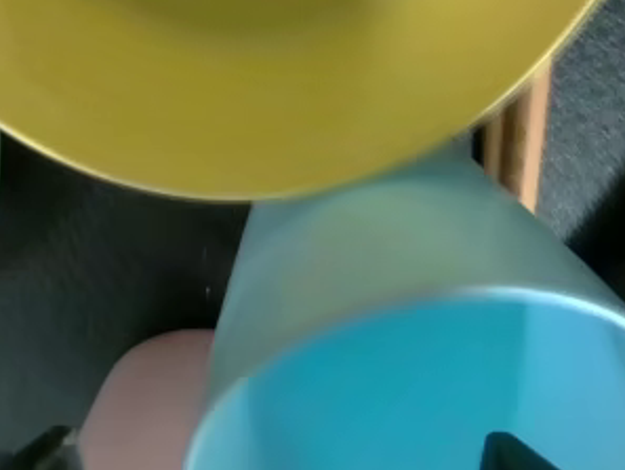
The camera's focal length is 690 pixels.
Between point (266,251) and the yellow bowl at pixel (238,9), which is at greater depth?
The yellow bowl at pixel (238,9).
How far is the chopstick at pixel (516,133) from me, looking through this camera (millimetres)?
Roughly 156 millimetres.
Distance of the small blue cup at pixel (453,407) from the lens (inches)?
Roughly 6.0 inches.
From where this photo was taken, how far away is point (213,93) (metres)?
Roughly 0.133 metres.
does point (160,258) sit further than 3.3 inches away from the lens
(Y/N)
Y.
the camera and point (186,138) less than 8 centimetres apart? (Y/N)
N.
